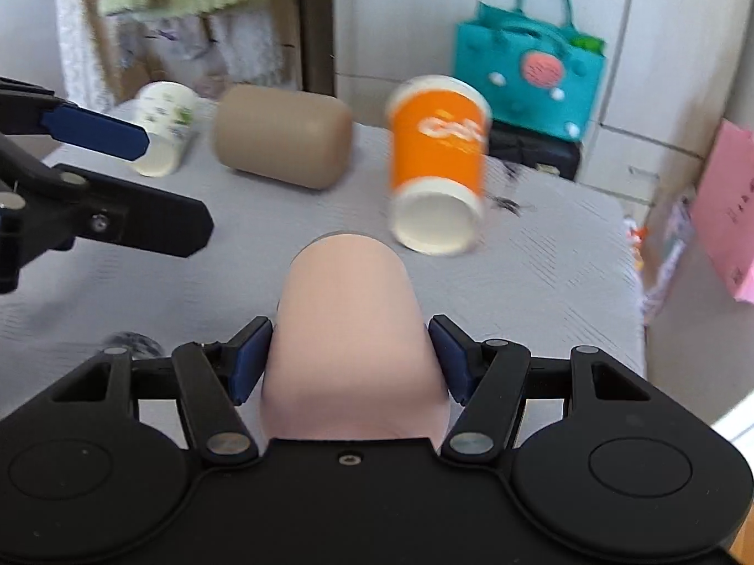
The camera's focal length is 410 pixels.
<question>Can you estimate how wide the orange cup at (440, 120) actually is (cm)?</question>
<answer>Roughly 6.6 cm.</answer>
<question>How far is the orange cup at (440, 120) from where the picture was taken (cm)?</question>
<answer>Roughly 29.0 cm.</answer>
<question>Depth-wise, the teal bag or the white cup at (166, 107): which comes first?</question>
<answer>The white cup.</answer>
<question>How far away does the grey patterned cloth at (547, 279) sit from the point where this was shot (cm)?</question>
<answer>Roughly 26.5 cm.</answer>
